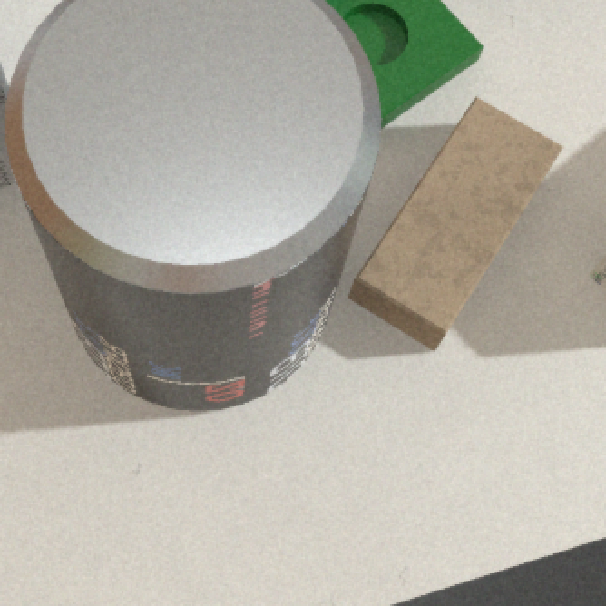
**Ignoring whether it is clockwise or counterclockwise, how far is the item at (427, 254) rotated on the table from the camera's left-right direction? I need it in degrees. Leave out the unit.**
58

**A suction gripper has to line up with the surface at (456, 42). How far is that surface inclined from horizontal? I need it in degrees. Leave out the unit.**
0

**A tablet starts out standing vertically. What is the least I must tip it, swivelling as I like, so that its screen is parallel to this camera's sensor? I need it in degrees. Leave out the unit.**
72

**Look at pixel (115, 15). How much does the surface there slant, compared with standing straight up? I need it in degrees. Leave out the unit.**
90

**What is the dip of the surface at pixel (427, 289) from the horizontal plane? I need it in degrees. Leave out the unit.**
0

